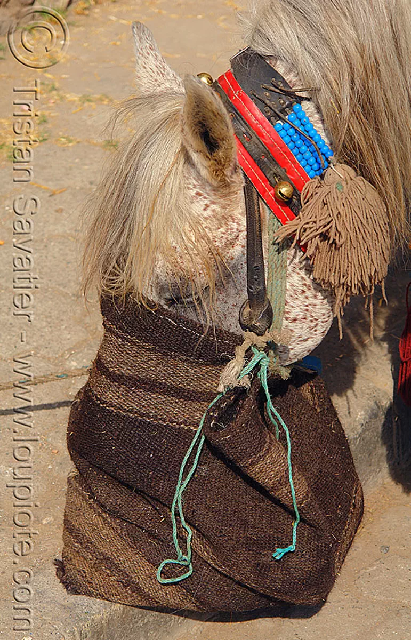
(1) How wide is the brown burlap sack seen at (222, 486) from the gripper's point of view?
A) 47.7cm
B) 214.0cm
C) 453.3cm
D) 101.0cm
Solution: A
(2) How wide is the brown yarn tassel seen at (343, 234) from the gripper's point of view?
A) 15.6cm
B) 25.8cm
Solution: A
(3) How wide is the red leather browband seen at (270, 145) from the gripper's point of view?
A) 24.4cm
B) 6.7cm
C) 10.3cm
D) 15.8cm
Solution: B
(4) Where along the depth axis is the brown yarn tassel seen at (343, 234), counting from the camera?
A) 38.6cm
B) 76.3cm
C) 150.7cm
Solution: C
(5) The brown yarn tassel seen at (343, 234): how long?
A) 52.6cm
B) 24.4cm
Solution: B
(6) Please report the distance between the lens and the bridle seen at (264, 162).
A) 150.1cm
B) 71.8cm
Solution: A
